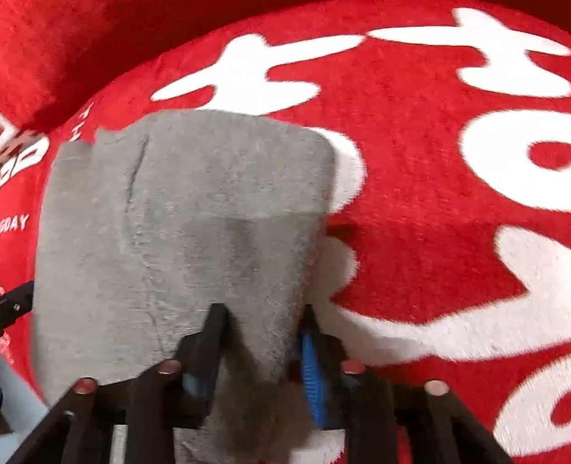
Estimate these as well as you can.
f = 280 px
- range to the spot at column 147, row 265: 0.131 m
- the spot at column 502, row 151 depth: 0.113 m
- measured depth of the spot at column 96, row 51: 0.205 m
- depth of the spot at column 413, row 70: 0.139 m
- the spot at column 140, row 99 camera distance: 0.235 m
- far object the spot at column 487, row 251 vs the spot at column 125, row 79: the spot at column 125, row 79
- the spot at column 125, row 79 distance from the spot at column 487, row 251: 0.361 m
